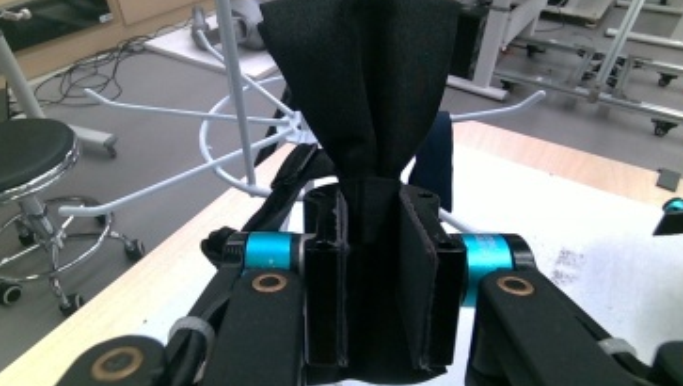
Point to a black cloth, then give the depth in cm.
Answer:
[362, 95], 8.3 cm

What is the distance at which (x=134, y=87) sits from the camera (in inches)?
80.13

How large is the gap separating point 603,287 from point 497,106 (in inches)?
68.68

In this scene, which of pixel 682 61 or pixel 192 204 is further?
pixel 682 61

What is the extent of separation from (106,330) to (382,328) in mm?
353

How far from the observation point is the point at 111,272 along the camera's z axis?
1.147m

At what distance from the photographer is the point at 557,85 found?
6.273 feet

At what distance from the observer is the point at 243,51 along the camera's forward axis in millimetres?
2271

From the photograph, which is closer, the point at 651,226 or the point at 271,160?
the point at 651,226

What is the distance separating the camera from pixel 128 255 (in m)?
1.180

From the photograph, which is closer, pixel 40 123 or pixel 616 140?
pixel 40 123

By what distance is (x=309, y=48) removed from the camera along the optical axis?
81mm

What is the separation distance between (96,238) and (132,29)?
1.770 m

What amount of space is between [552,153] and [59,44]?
2494 mm

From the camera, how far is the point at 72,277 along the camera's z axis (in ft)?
3.686

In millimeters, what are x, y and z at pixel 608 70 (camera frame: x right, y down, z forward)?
(1179, -541, 1841)

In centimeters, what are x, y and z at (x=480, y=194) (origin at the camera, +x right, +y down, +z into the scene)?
(15.9, 0.2, 47.3)

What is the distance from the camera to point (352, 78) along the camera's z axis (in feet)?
0.268
